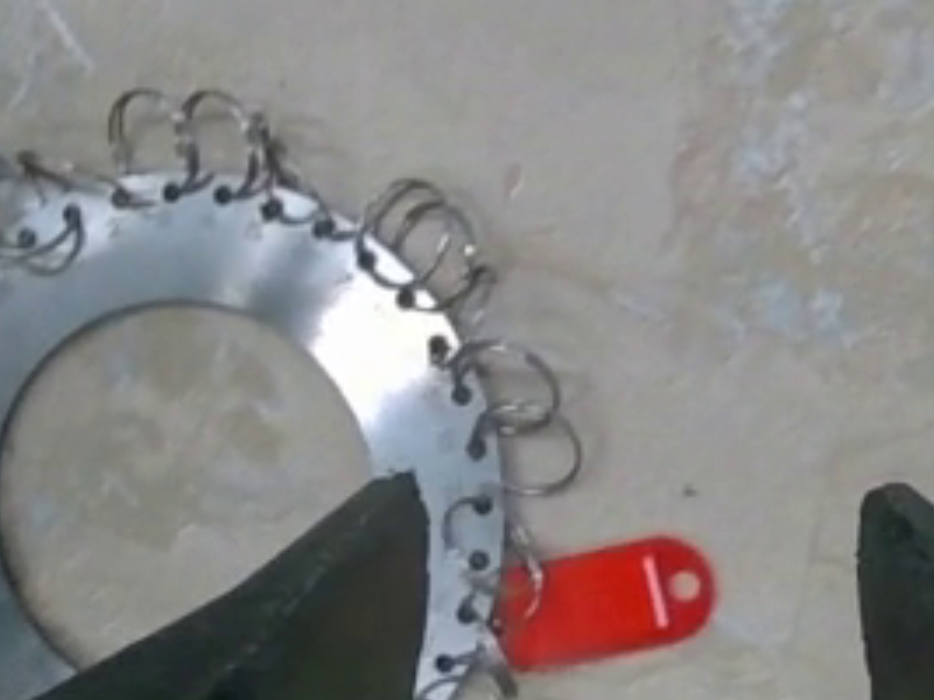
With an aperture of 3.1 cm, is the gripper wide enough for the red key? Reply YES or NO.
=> YES
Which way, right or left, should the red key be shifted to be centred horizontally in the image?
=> left
